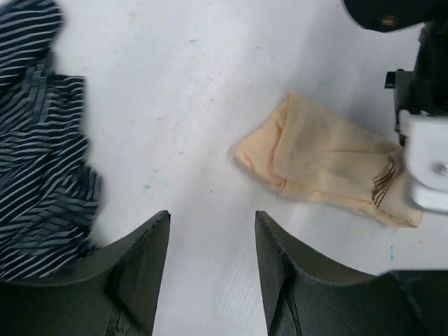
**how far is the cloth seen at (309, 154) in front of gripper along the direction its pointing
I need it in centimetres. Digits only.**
12.5

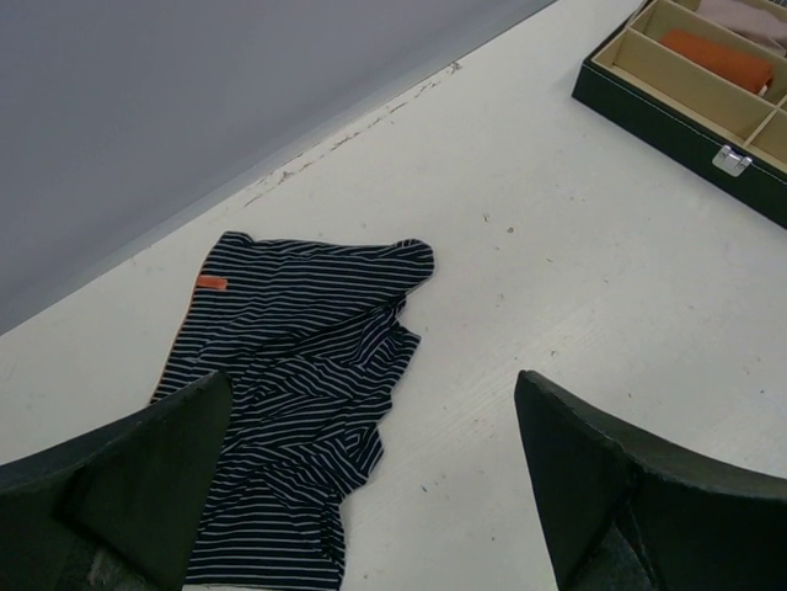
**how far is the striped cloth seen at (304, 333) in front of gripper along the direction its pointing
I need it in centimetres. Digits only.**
18.1

